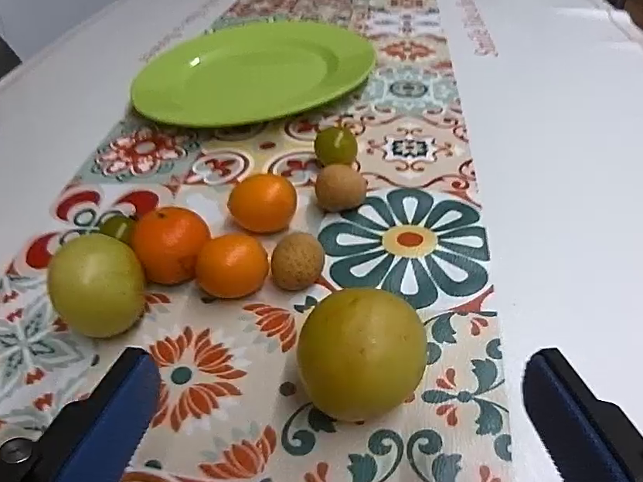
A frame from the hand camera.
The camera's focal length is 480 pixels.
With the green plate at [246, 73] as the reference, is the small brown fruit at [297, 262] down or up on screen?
down
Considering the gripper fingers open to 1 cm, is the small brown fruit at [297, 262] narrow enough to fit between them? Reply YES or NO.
NO
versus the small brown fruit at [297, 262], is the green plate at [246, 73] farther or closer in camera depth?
farther
